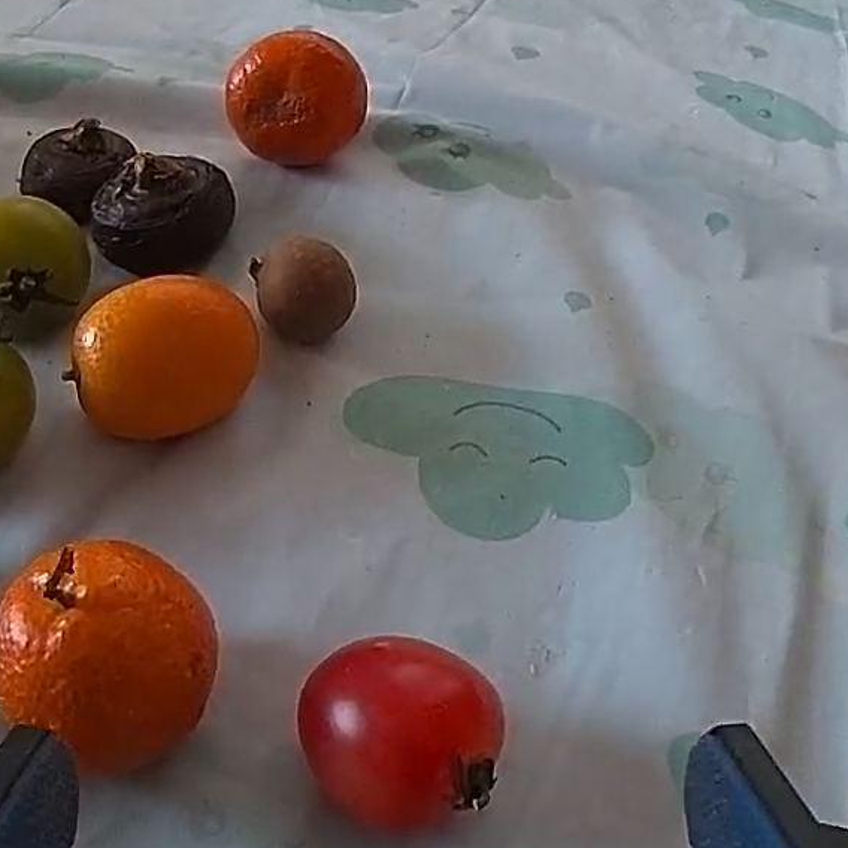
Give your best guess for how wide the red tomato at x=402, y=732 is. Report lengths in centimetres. 3.3 cm
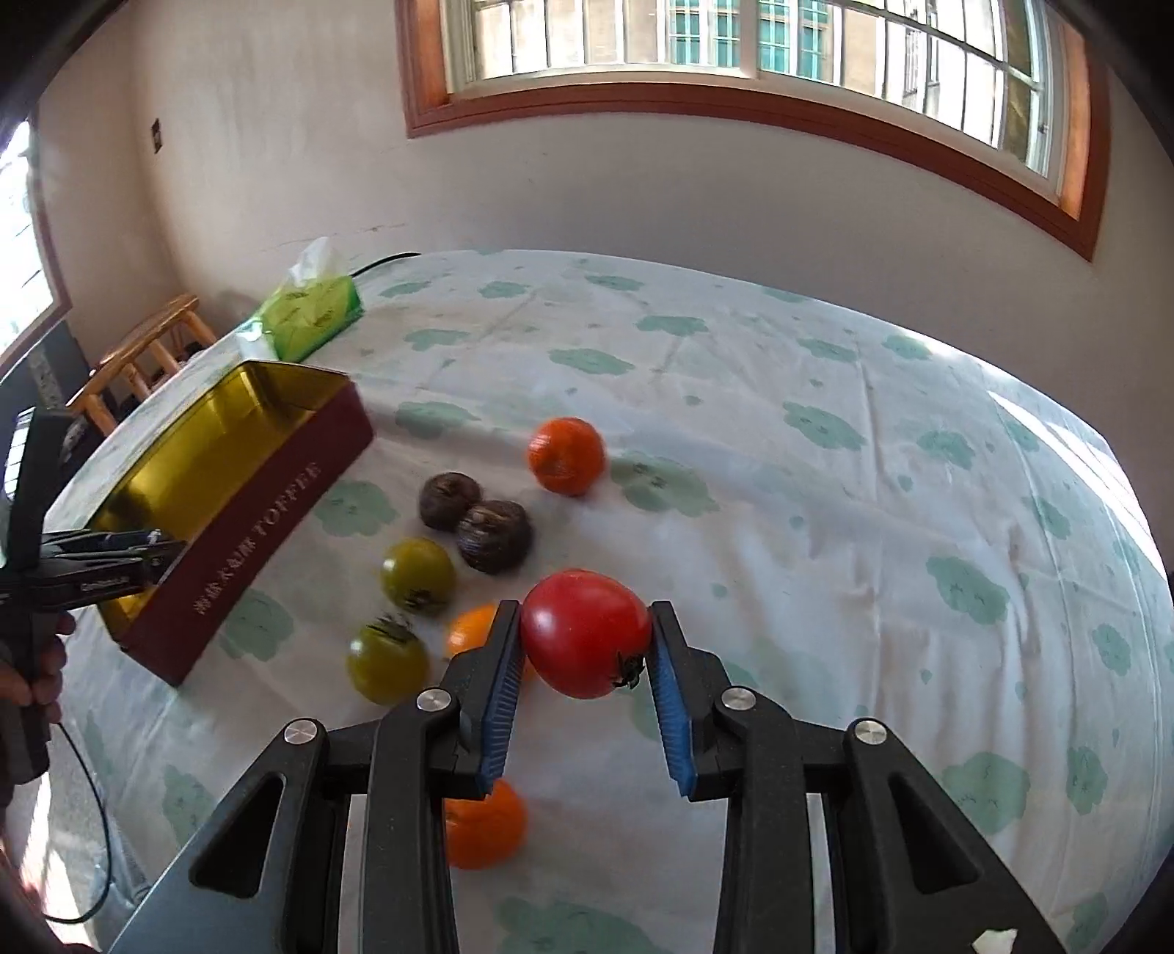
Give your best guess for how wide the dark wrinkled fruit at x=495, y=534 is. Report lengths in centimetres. 3.7 cm
